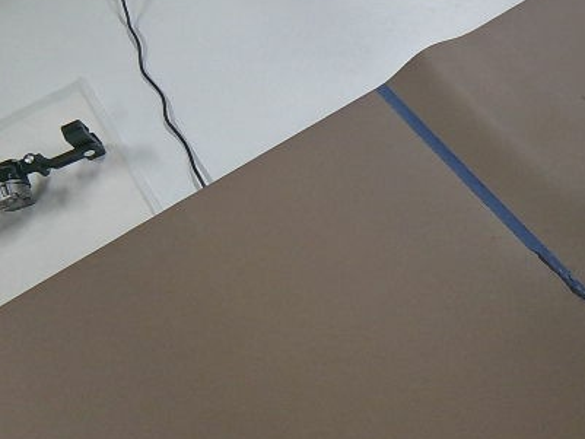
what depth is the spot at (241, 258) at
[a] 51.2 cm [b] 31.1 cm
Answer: [a]
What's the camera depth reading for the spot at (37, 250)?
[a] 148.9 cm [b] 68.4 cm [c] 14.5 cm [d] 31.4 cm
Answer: [b]
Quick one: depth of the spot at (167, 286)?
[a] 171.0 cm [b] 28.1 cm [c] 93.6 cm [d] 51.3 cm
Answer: [d]
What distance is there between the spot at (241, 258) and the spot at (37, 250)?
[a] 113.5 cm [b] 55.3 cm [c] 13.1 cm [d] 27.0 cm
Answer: [d]
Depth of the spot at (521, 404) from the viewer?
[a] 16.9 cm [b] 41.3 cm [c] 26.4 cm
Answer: [b]
